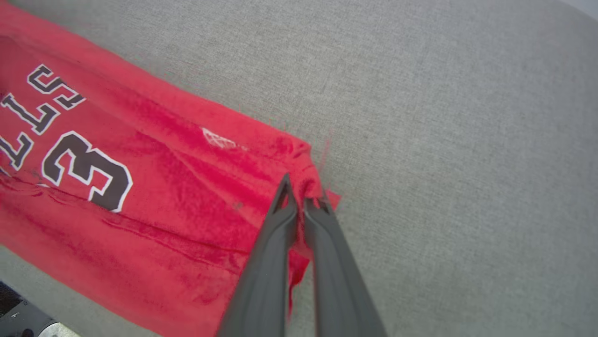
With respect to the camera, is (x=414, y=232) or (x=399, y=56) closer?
(x=414, y=232)

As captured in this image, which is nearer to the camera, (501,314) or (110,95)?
(501,314)

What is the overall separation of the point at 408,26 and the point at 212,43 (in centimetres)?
17.7

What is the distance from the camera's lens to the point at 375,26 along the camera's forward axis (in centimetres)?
20.4

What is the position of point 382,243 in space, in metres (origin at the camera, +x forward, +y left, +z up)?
(0.160, -0.061, -0.055)

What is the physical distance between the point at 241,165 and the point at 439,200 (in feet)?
0.481

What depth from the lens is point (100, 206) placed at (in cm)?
16.5

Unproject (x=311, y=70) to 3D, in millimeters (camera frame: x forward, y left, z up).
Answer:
(189, -12, 78)

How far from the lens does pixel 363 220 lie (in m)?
0.163

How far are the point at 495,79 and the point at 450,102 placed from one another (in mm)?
55

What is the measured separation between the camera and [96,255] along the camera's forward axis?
15.5cm

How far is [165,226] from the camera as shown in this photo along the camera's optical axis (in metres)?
0.159

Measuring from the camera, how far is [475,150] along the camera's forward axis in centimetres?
17.6

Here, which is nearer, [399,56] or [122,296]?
[122,296]

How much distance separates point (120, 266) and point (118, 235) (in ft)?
0.071

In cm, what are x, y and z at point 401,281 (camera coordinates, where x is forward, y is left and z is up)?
(15.6, -7.3, -8.1)

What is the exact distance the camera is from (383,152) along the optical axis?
0.174 metres

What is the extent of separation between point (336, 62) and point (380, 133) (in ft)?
0.234

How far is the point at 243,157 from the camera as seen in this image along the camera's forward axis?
0.514 feet

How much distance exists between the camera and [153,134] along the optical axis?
0.171 metres

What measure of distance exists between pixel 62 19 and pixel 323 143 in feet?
0.922
